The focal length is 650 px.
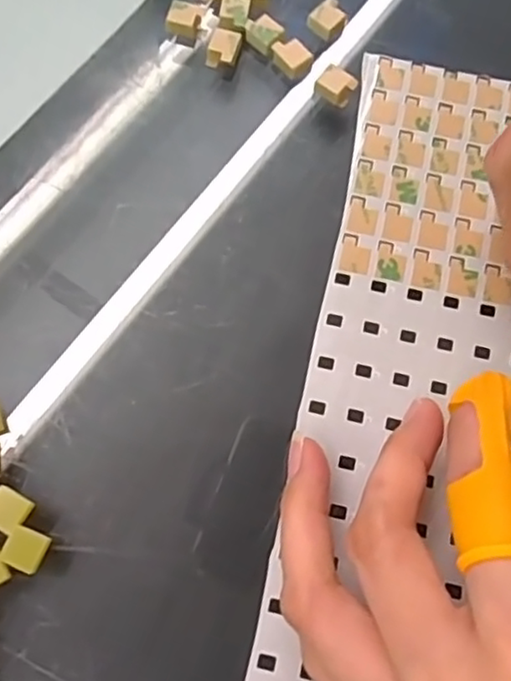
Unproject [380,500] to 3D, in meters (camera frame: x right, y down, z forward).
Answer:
(0.031, 0.039, 0.160)

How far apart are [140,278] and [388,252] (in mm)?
669

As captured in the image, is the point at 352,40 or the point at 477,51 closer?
the point at 352,40

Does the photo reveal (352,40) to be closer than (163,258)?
No

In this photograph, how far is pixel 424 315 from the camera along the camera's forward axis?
0.210 m

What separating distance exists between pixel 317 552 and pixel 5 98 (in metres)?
1.087

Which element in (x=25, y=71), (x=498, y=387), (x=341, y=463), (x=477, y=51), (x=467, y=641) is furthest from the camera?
(x=477, y=51)

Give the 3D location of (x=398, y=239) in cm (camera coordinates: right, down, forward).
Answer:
(4.8, -3.4, 21.8)

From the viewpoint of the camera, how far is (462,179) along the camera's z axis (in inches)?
8.88

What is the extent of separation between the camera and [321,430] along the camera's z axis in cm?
19.8

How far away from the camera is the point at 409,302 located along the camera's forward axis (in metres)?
0.212

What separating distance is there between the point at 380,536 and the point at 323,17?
0.183 m

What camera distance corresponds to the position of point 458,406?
17.4 cm

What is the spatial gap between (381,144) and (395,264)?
0.046 metres

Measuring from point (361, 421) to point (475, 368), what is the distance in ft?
0.134

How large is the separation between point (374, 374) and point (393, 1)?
3.308 feet

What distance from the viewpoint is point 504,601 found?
0.448 feet

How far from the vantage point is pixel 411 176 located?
22.5 cm

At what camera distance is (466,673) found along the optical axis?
5.45 inches

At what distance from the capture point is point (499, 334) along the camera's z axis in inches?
8.24

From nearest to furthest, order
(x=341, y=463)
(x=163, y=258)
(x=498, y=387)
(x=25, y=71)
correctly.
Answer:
(x=498, y=387) → (x=341, y=463) → (x=163, y=258) → (x=25, y=71)

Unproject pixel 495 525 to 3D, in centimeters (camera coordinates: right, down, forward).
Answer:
(5.4, 4.1, 14.5)

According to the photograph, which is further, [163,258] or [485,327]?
[163,258]
